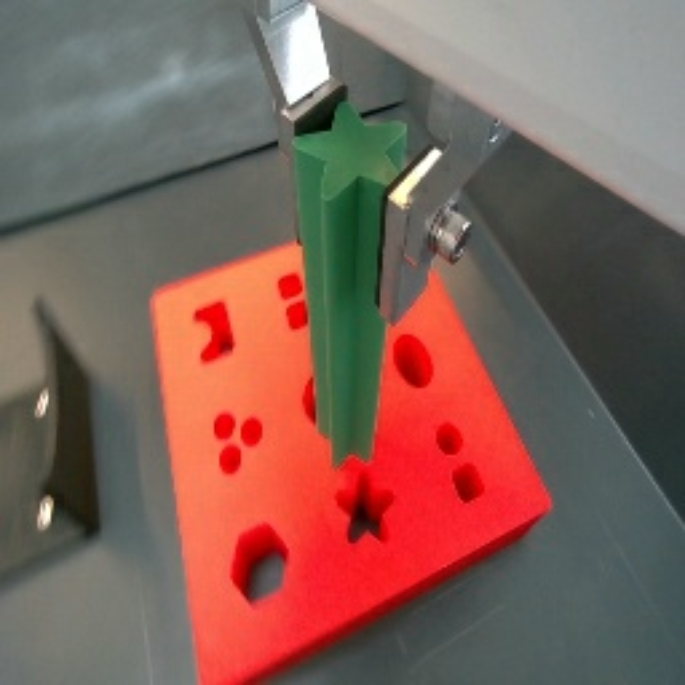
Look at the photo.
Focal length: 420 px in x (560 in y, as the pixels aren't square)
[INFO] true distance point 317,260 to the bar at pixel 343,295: 1.3 cm
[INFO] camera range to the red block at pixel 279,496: 27.1 cm
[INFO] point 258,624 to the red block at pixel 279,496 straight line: 5.7 cm
